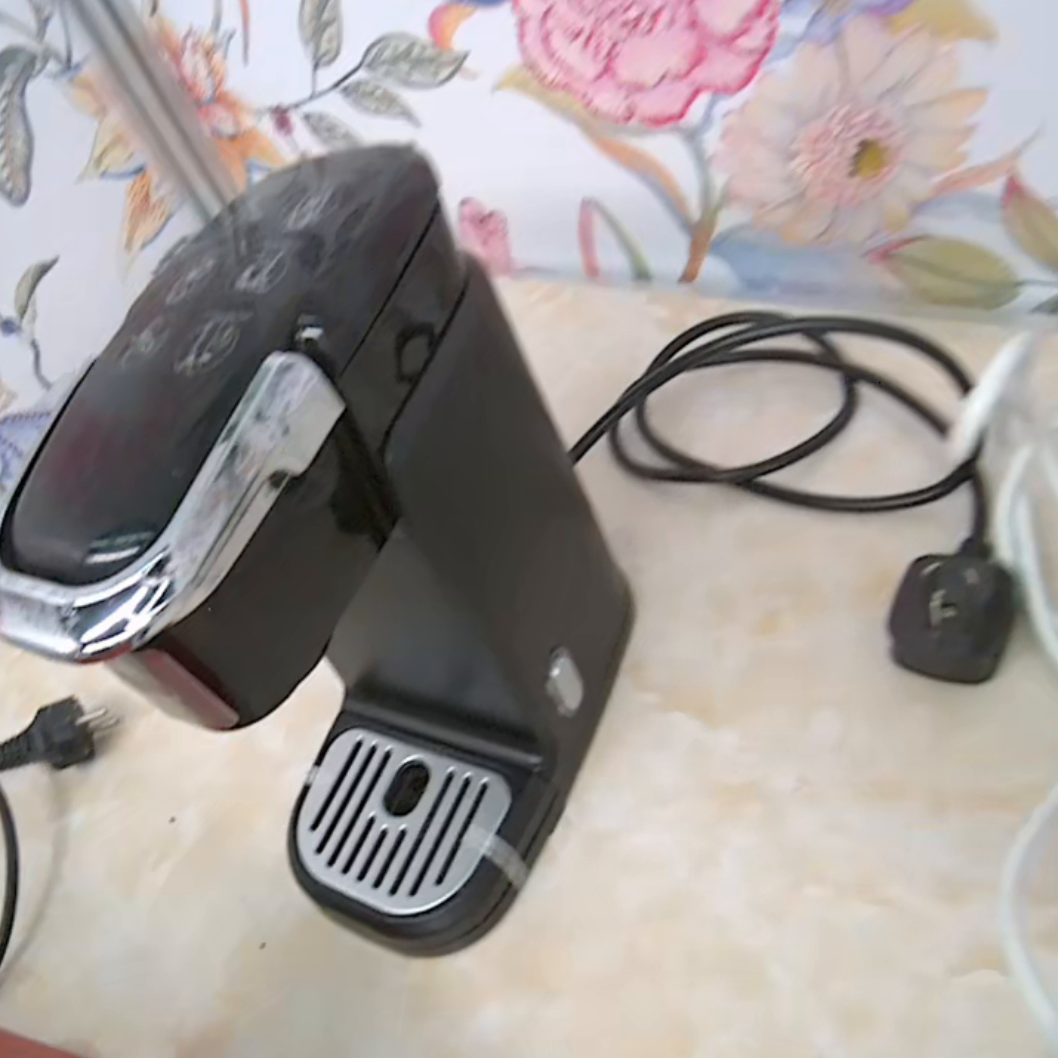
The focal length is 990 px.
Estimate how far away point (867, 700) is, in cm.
40.6
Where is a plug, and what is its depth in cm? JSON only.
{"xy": [949, 625], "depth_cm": 38.1}
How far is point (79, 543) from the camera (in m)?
0.286
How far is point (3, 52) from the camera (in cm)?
73.1
